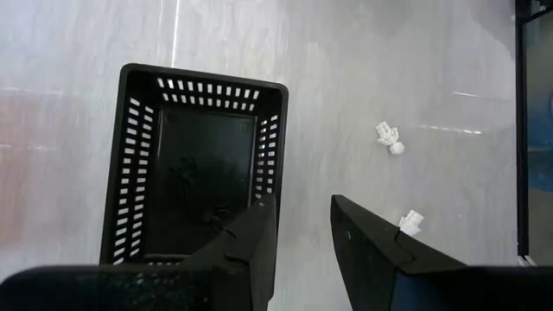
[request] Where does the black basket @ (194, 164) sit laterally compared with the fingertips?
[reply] 8.1 centimetres to the left
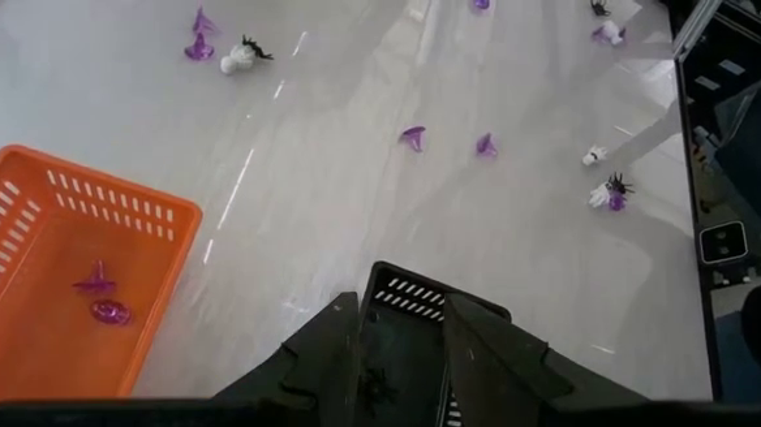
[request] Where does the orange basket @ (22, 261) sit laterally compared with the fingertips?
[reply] 22.8 centimetres to the left
